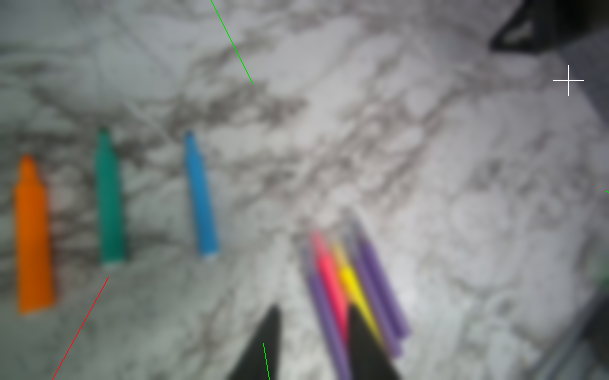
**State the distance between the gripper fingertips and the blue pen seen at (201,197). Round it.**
About 15 cm

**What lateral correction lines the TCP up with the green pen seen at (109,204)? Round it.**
17 cm to the left

